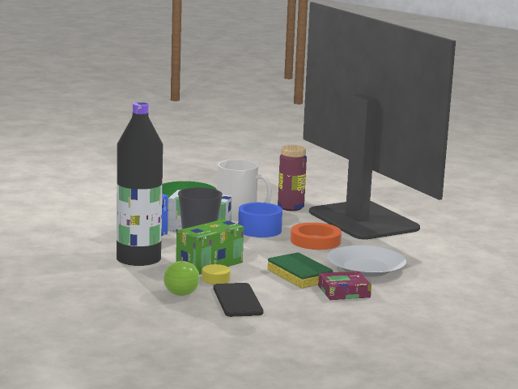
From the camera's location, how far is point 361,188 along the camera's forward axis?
8.762ft

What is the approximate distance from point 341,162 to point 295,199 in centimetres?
45.4

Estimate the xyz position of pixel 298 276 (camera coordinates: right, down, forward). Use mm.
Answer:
(74, 154, 2326)

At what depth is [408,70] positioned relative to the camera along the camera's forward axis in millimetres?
2522

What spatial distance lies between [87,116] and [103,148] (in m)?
0.36

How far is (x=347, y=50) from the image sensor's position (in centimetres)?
270.5

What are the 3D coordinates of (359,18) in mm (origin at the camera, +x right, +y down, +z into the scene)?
(216, -377, 2651)

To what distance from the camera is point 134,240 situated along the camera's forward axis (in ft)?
7.84

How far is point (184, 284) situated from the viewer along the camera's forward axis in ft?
7.33

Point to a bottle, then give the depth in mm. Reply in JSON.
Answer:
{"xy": [139, 191], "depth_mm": 2363}

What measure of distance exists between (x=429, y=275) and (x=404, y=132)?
32.1cm

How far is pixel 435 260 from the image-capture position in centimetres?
250.3

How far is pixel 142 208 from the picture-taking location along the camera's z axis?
2.37 meters

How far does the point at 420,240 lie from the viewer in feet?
8.60

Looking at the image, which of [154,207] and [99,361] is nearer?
[99,361]

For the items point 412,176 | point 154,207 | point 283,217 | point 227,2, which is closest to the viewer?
point 154,207

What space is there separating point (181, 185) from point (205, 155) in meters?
0.41

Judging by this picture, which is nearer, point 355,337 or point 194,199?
point 355,337
